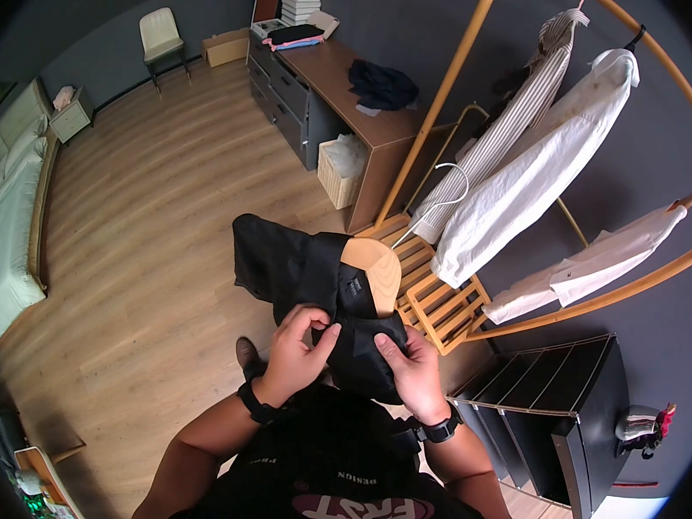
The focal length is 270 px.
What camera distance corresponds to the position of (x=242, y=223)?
37.8 centimetres

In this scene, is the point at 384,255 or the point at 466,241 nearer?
the point at 384,255

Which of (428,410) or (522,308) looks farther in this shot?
(522,308)

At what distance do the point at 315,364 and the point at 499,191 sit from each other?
17.86 inches

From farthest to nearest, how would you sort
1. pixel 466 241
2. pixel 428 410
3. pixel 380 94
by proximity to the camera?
pixel 380 94 > pixel 466 241 > pixel 428 410

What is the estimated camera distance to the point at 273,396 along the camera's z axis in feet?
1.034

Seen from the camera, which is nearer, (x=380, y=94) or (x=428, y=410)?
(x=428, y=410)

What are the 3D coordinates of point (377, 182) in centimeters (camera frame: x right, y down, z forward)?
(13.9, -33.7, 113.3)

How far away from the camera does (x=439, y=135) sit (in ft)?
3.289

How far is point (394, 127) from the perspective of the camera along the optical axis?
92.8 centimetres

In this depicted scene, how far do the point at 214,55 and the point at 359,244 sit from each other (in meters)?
2.668

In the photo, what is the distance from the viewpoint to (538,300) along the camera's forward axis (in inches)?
22.57

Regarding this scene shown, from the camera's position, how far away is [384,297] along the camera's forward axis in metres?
0.341

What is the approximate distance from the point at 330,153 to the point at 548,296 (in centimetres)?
118.1

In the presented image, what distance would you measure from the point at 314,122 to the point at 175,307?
4.027 ft

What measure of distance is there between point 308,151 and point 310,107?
302 mm

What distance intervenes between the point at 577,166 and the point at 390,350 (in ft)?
1.375

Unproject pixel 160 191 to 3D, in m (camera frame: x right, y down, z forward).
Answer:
(-1.224, -0.442, 1.402)

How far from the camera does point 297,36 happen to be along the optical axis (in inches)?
41.47

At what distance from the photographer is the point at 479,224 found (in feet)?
1.751

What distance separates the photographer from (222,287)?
1282mm

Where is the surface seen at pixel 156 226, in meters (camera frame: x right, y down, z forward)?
(-1.180, -0.202, 1.337)

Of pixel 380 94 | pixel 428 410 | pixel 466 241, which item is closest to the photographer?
pixel 428 410
